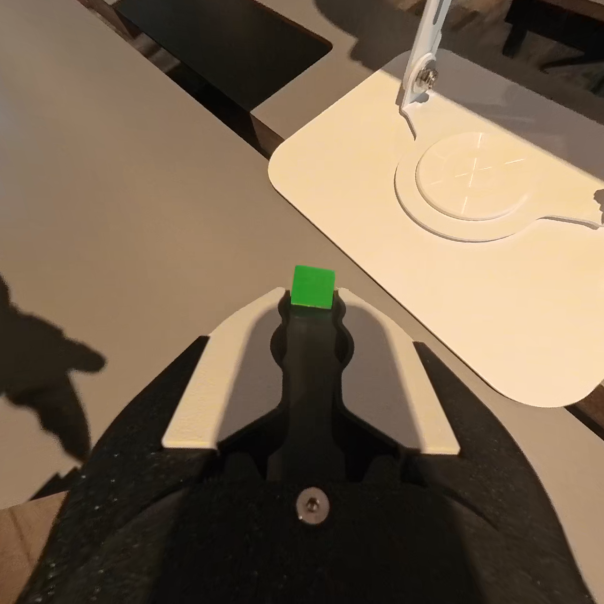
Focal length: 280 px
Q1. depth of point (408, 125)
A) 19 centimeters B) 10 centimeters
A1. A

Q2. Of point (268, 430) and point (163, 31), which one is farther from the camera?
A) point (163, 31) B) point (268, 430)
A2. A

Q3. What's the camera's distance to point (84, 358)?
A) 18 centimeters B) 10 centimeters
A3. A

